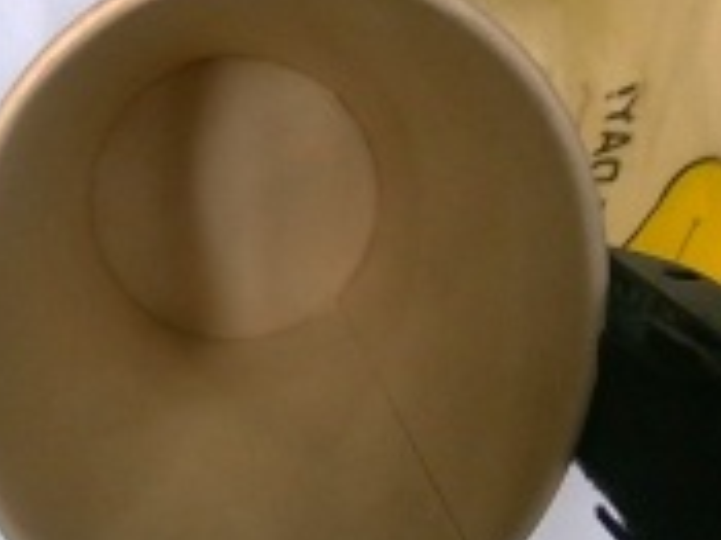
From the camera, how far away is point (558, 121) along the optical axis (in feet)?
0.298

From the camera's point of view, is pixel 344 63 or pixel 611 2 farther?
pixel 611 2

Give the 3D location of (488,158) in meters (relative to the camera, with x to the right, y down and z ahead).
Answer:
(0.014, -0.013, 0.109)

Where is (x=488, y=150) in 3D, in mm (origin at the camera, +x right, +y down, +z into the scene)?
(14, -14, 107)

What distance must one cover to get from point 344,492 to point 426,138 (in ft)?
0.165

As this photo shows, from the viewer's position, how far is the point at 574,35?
37.2 centimetres

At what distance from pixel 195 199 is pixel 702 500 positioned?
0.105 m

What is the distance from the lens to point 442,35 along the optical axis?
92 mm

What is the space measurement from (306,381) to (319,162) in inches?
1.58

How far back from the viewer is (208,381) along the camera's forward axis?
0.161m

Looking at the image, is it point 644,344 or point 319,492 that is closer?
point 644,344

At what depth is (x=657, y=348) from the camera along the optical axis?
0.297ft

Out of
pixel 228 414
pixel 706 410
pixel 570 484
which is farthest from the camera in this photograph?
pixel 570 484

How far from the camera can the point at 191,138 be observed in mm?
161

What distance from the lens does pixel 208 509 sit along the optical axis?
0.119 m

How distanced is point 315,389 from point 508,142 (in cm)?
7.2

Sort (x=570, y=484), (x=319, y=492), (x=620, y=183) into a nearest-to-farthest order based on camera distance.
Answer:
(x=319, y=492) < (x=620, y=183) < (x=570, y=484)

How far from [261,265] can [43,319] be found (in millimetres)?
59

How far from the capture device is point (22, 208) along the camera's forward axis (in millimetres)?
102

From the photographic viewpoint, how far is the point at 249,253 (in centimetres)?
17.0

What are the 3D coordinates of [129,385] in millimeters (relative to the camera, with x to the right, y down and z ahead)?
(-37, 19, 142)

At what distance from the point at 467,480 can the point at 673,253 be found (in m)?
0.234

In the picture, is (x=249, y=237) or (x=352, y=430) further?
(x=249, y=237)
